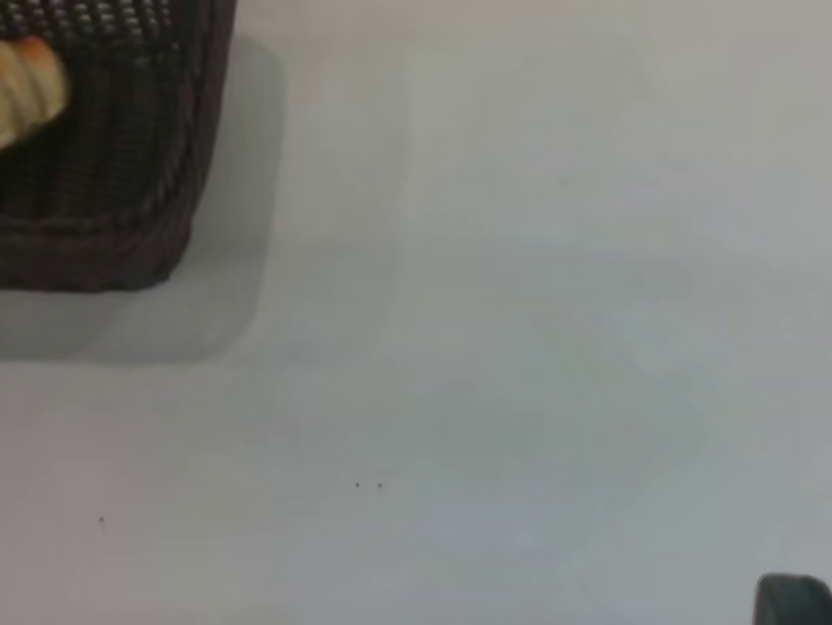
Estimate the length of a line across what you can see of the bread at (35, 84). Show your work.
True size ≈ 4.2 cm
Edge pixels: (35, 36), (35, 131)
Size in the image = 131 − 36 = 95 px
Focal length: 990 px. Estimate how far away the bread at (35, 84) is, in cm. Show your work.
Distance from the camera = focal length × true size ÷ size in the image = 990 × 4.2 ÷ 95 = 43.8 cm
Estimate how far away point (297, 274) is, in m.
0.48
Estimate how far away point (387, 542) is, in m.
0.43
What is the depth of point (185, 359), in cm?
46.1
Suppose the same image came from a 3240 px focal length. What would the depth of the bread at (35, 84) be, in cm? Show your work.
Distance from the camera = focal length × true size ÷ size in the image = 3240 × 4.2 ÷ 95 = 143.2 cm
